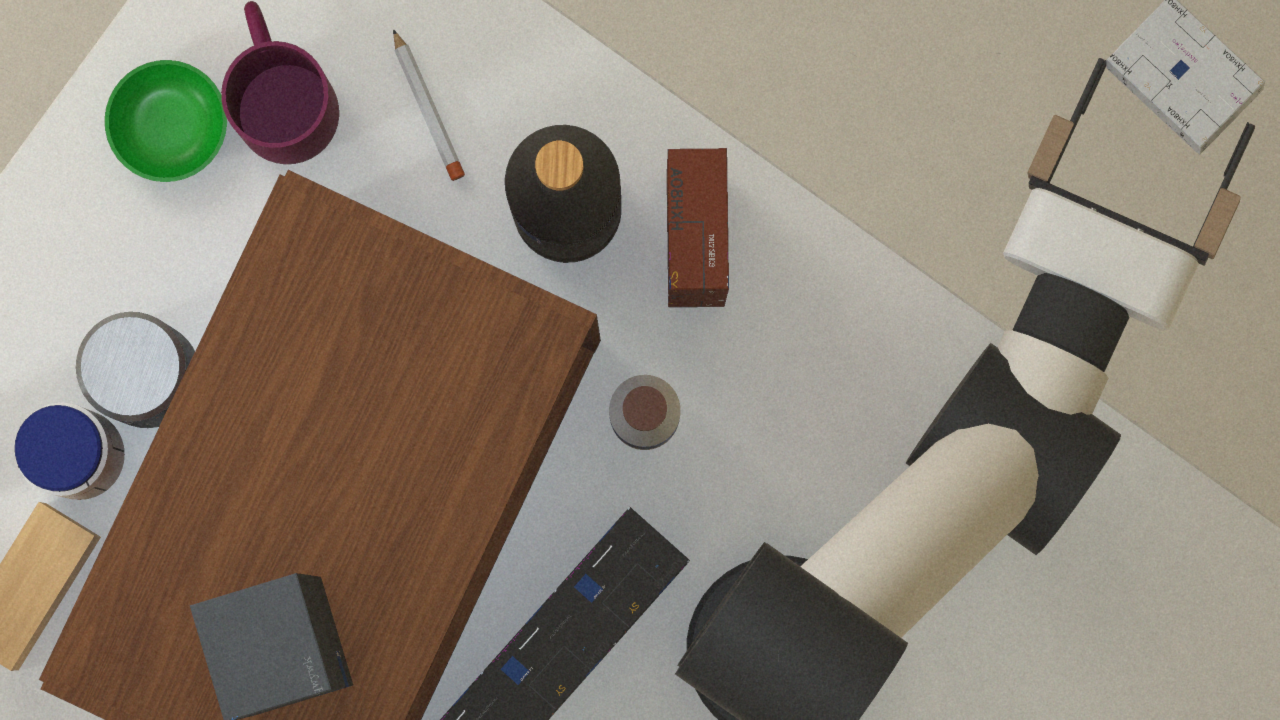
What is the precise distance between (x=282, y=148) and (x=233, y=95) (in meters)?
0.07

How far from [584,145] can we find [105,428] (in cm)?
39.2

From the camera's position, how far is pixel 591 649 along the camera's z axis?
115.19 inches

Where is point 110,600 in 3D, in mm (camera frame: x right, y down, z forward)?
(-336, 153, 2836)

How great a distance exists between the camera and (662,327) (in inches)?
122.51

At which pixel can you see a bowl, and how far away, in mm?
[165, 121], 3117 mm

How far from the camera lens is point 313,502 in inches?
111.81

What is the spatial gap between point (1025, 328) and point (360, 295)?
45.3cm

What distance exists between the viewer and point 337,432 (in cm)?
284.3

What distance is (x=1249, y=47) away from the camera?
4.04m

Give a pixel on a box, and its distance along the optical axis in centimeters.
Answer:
(271,645), 263.2 centimeters

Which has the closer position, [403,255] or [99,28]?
[403,255]

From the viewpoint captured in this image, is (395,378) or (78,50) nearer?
(395,378)

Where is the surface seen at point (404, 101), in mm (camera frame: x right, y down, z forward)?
(-164, -180, 3121)

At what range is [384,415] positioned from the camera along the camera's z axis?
2.84 m

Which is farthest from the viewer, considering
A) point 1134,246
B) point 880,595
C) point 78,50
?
point 78,50

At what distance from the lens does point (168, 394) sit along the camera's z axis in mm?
2999

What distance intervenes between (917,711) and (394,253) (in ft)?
1.73

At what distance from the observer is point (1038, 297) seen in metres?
2.98
